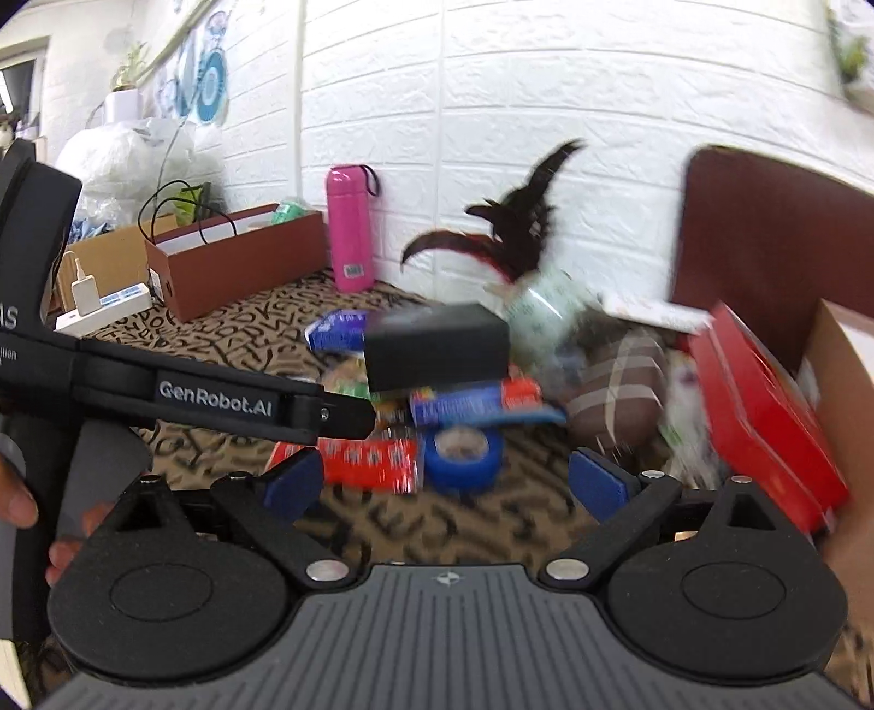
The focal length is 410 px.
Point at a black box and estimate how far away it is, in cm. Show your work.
Position in the image: (437, 347)
Opposite edges: (364, 355), (509, 337)
Apparent size = sqrt((509 - 364)^2 + (355 - 337)^2) = 146 px
Actual size: about 10.0 cm
Distance from the camera = focal length * actual size / apparent size = 410 * 10.0 / 146 = 28.1 cm
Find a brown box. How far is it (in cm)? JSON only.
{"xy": [235, 268], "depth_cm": 55.9}
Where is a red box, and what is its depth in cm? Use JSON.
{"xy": [760, 410], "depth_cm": 14.7}
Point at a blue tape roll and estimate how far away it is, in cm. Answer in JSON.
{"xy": [465, 451], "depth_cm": 27.1}
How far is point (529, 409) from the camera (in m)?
0.272
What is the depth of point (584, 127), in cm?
39.0
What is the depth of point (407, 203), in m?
0.574
